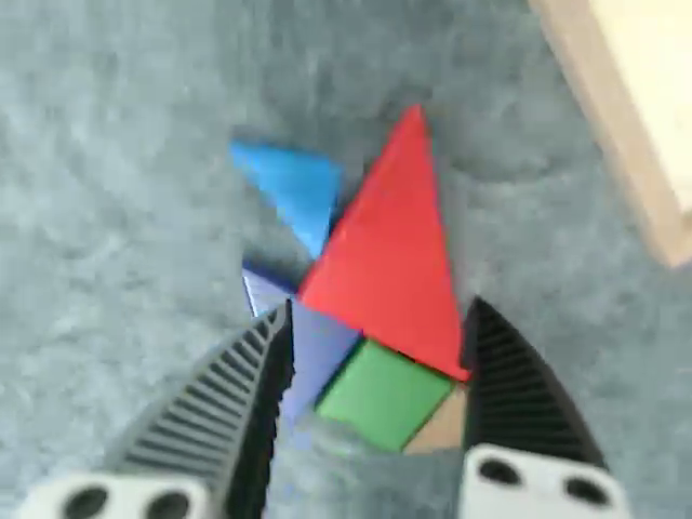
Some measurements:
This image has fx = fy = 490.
Input: Compare the depth of point [351, 72] and point [406, 374]; which is closer to the camera?
Output: point [351, 72]
Input: Report the depth value at point [107, 408]. (Unit: millimeters) Digits only.
Output: 185
Input: Camera distance of point [359, 397] in millimeters? Digits only.
Output: 173
Input: So how far away from us is point [60, 404] in this picture in millimeters? Digits only.
Output: 186
Input: Please tell me the depth of point [102, 303] as seen from the camera. (Unit: millimeters) Digits only.
Output: 171
Input: If you measured straight from point [60, 404] to point [107, 408] with a ruler, what would you get in millimeters? Digits only.
Output: 19
